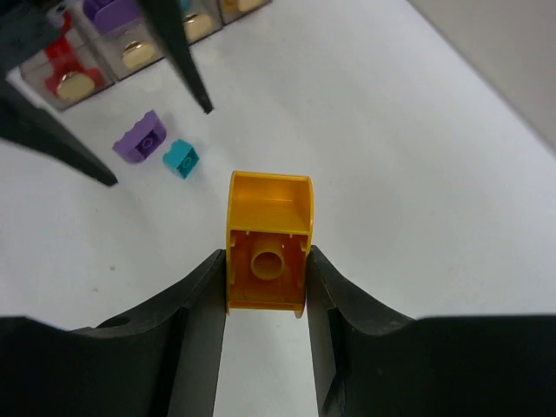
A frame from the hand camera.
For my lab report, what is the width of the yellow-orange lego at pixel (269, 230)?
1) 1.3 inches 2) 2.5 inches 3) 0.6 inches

1

